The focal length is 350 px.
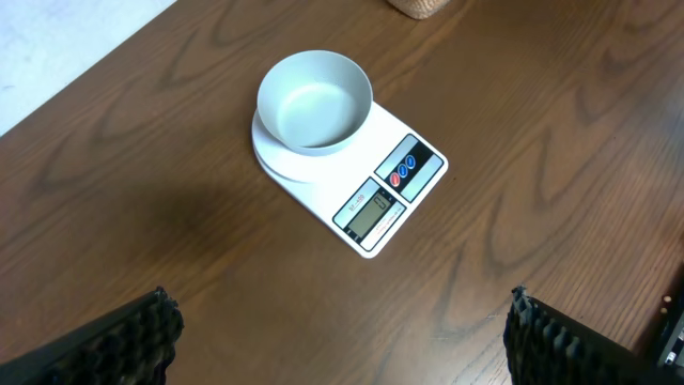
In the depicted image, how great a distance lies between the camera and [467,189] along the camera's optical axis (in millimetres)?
413

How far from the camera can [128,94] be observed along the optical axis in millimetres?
465

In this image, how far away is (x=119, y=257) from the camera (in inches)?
15.51

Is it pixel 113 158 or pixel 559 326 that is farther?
pixel 113 158

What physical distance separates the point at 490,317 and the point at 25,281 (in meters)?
0.515

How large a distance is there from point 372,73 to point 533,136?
0.223 metres

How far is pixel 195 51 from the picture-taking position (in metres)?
0.487

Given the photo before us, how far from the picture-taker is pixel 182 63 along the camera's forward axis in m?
0.480

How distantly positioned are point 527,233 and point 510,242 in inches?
0.92

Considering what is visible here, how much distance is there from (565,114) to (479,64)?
0.423 ft

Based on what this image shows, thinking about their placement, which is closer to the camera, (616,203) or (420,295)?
(420,295)

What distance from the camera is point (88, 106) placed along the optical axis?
0.461 m

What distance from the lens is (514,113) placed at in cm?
44.6

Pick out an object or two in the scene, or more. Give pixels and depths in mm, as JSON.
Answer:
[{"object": "pale bowl", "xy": [315, 98], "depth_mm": 410}, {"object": "white scale", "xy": [368, 209], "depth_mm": 388}]

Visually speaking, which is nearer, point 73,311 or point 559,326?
point 559,326

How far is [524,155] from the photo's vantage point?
42.6cm

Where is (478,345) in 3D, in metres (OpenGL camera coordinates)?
(0.139, -0.159, -0.358)

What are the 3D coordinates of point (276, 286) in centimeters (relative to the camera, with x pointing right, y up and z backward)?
(-7.5, -10.3, -38.1)
